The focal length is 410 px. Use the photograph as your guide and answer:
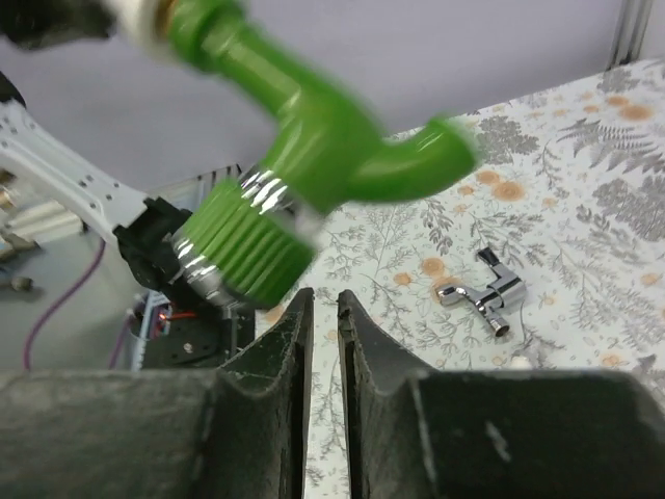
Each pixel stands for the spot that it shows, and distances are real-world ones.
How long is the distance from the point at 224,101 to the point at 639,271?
0.634 meters

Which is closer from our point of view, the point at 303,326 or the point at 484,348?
the point at 303,326

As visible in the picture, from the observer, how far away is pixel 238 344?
0.498 metres

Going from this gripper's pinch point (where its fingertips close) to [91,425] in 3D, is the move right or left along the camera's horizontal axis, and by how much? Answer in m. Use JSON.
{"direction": "left", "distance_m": 0.017}

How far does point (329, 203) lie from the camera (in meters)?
0.121

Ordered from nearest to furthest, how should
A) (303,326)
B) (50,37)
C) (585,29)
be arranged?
(303,326) → (50,37) → (585,29)

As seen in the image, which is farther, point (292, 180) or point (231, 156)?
point (231, 156)

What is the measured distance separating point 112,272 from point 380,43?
0.567 metres

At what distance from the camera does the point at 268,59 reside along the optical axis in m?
0.117

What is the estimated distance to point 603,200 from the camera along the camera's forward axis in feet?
1.610

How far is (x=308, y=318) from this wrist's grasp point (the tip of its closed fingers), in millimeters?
33

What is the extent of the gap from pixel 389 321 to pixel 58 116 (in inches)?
25.13

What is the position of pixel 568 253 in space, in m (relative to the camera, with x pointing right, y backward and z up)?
(0.267, -0.453, -0.002)

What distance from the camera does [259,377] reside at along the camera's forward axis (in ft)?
0.242

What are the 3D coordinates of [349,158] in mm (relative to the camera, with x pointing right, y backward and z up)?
(5, -114, 26)

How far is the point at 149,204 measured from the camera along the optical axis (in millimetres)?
450

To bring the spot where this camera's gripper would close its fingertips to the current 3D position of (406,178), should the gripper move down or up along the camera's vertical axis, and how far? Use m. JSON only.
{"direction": "up", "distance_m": 0.037}

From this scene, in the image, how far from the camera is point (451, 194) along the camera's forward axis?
0.566 meters

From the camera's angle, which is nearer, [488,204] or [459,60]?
[488,204]

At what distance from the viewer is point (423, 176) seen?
110 mm

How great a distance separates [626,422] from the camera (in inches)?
1.25

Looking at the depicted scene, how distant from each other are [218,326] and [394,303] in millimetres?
217

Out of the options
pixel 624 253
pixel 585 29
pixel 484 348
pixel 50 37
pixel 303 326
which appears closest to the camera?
pixel 303 326

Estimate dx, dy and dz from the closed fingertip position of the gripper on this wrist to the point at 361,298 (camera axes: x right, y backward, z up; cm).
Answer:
(3.8, -33.6, -3.9)

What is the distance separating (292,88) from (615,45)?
0.846 m

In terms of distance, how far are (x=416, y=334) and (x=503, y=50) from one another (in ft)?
1.790

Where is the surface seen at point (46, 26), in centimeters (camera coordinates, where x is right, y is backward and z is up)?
(-10.8, -15.3, 8.5)
